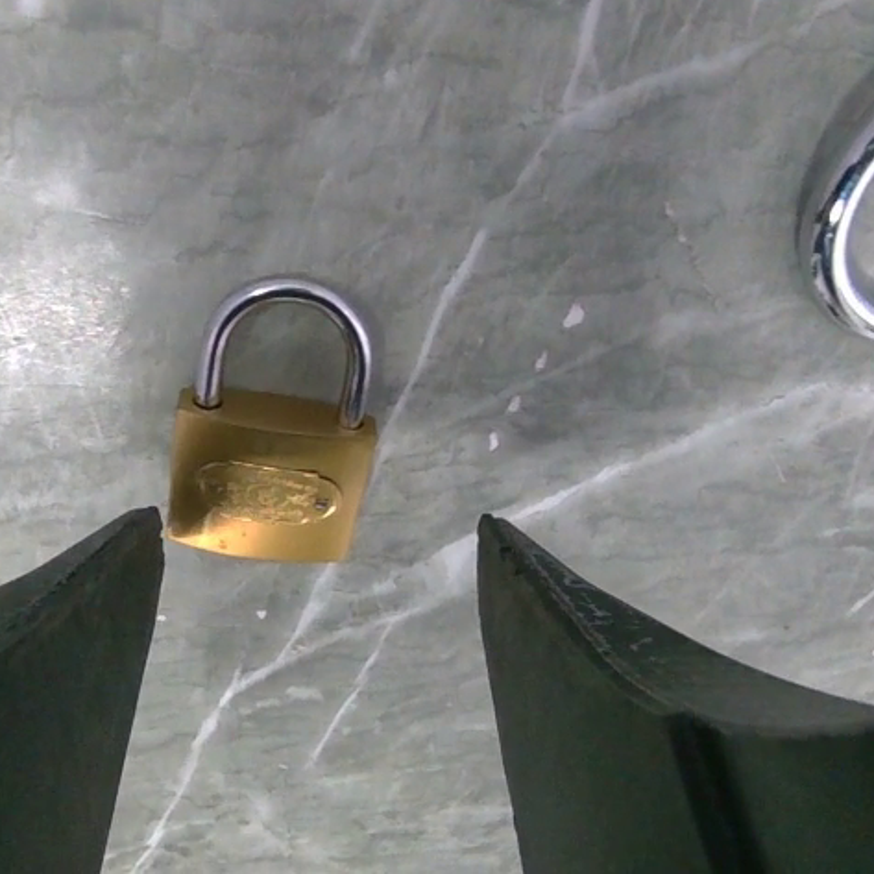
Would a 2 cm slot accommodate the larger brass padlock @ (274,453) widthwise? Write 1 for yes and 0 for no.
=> 0
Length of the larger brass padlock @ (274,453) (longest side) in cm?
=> 5.3 cm.
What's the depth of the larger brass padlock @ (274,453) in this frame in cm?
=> 14.6 cm.
